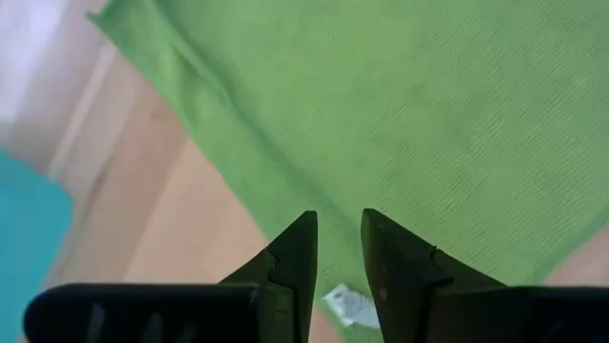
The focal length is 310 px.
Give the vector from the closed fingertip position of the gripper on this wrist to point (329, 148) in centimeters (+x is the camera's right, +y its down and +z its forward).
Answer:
(0.3, -3.4, 6.9)

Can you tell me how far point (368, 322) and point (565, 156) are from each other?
132mm

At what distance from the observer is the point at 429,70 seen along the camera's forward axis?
17.0 cm

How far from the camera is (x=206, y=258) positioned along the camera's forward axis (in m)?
0.19

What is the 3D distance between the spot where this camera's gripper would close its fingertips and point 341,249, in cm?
6.9

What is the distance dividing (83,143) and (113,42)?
0.07 m

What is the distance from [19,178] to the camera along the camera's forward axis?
0.731 feet

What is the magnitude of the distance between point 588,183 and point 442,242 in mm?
75

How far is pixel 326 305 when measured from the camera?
0.568 ft

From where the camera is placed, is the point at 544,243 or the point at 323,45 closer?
the point at 544,243

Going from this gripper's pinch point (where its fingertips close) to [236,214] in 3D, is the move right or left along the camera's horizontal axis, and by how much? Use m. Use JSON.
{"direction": "left", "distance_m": 0.053}

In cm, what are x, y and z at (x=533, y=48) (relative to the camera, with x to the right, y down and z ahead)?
(11.8, -6.6, 16.0)

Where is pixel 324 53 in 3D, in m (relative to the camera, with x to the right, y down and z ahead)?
(0.010, -0.071, 0.182)

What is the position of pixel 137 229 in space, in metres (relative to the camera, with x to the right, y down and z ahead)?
(-0.112, 0.036, 0.202)

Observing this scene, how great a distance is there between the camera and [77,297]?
0.04 m

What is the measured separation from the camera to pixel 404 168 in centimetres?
16.9

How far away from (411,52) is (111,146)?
0.20 metres

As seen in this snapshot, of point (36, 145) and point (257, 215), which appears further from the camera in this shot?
point (36, 145)

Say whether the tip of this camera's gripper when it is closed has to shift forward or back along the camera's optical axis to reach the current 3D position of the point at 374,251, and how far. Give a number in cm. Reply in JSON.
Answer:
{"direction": "back", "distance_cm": 2.2}

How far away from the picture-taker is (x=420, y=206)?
6.55 inches

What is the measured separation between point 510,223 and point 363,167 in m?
0.08

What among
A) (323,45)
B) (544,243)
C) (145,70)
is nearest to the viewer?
(544,243)

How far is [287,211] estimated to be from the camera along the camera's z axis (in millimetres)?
181

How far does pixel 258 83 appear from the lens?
190mm

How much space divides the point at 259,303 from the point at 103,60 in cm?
24.6

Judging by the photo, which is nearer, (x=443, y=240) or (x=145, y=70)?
(x=443, y=240)

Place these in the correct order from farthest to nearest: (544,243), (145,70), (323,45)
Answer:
(145,70)
(323,45)
(544,243)
